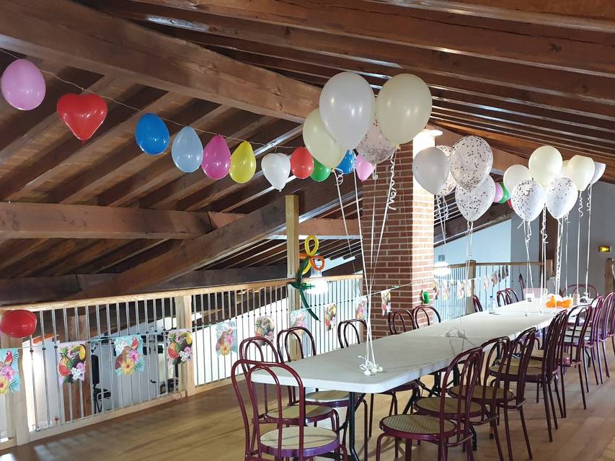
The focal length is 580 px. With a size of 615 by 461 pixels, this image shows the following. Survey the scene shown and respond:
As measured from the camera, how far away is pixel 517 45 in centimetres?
288

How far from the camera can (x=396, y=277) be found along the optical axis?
22.5 feet

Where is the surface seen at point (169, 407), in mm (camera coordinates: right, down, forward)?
(-1305, 1677, 5516)

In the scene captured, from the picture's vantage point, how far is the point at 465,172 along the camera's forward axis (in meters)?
4.65

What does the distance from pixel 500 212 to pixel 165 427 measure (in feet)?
36.4

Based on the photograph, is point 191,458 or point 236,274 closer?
point 191,458

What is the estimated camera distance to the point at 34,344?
33.8 feet

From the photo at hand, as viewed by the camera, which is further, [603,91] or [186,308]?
[186,308]

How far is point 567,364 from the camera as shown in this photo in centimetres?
525

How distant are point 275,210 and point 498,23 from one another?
5.74 meters

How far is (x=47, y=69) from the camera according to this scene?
4.59 m

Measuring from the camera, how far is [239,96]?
4.77 metres

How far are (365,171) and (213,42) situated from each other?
2419mm

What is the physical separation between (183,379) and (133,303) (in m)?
4.82

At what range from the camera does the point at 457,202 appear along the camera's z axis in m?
5.62

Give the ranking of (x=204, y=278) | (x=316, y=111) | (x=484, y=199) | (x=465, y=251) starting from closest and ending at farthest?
(x=316, y=111) → (x=484, y=199) → (x=204, y=278) → (x=465, y=251)

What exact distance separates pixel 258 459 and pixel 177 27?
295 cm

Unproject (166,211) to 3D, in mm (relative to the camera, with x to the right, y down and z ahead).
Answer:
(-1944, -264, 8046)

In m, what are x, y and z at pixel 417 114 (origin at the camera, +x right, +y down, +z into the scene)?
(0.65, -0.68, 3.47)

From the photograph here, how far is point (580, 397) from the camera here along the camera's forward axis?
568 centimetres

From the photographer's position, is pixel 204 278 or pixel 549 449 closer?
pixel 549 449

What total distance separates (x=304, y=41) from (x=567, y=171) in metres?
3.58

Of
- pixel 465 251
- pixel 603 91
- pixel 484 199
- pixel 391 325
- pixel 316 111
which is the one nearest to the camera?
pixel 603 91
